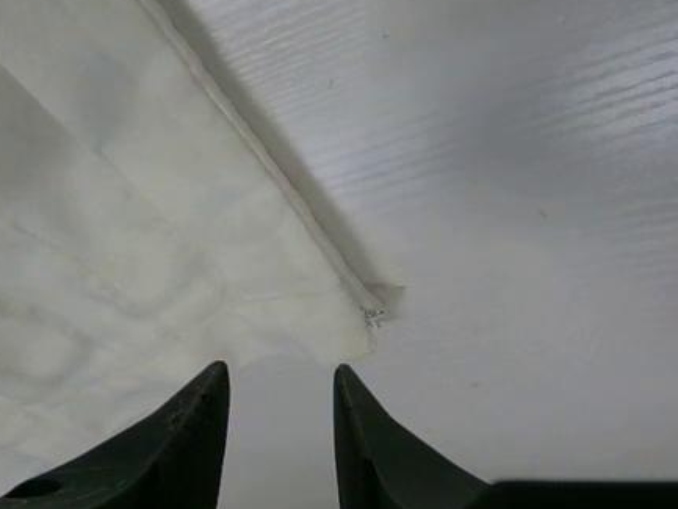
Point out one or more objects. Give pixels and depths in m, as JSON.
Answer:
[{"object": "table", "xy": [540, 162], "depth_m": 0.201}]

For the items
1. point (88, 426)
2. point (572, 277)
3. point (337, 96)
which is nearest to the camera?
point (337, 96)

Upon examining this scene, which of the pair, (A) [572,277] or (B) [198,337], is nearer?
(A) [572,277]

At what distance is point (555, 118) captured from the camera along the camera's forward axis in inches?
7.57

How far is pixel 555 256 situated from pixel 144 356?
0.599ft

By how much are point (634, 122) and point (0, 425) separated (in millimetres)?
337

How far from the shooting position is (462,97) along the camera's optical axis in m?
0.191

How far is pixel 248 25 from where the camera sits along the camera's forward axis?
0.606ft

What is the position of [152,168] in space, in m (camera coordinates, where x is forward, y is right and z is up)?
(0.216, -0.067, 0.030)

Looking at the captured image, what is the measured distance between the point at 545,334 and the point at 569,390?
0.116 ft

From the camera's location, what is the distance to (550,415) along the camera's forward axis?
0.272 metres

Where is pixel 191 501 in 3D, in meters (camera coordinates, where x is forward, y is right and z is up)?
(0.105, -0.027, -0.045)

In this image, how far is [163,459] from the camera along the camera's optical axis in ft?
0.281

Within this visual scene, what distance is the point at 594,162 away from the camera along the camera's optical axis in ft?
0.655

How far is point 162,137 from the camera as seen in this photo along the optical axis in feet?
0.684

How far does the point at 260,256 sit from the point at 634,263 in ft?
0.446

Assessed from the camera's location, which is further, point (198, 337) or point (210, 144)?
point (198, 337)

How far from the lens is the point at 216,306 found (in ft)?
0.833
